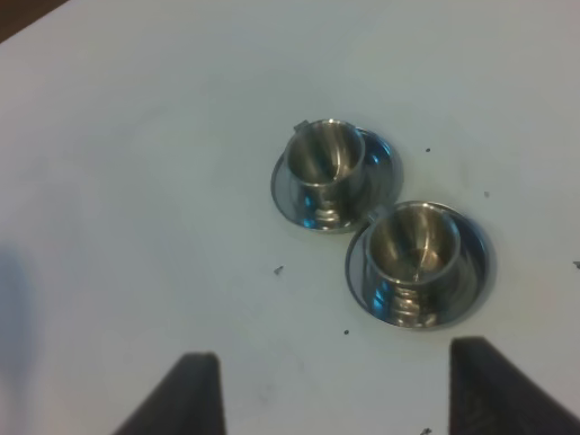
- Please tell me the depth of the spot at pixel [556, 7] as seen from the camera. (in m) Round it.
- 0.57 meters.
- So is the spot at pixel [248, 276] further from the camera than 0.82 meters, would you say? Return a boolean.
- false
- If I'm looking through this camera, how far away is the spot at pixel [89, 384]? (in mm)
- It's about 497 millimeters away.
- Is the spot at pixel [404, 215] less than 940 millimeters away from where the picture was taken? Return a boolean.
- true
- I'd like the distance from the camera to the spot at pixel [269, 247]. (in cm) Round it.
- Maybe 52 centimeters.
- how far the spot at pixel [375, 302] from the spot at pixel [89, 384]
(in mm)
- Close to 211 millimeters.
